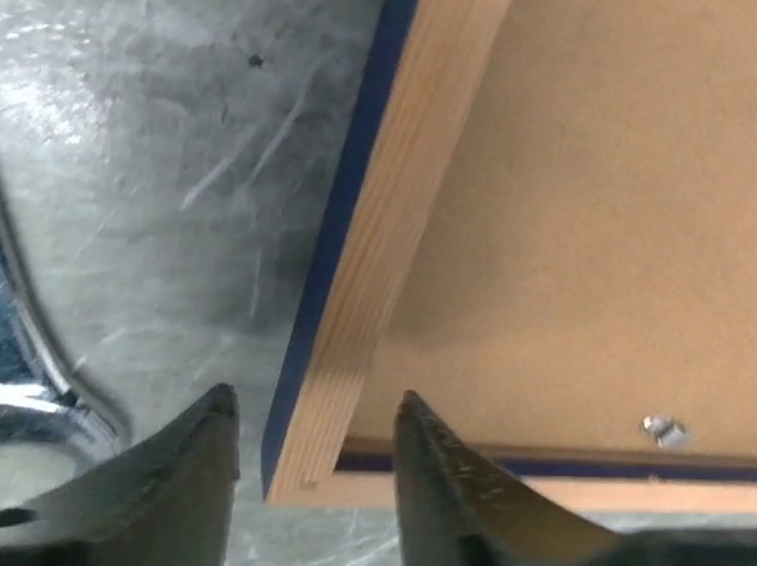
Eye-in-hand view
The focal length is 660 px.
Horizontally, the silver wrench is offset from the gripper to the left.
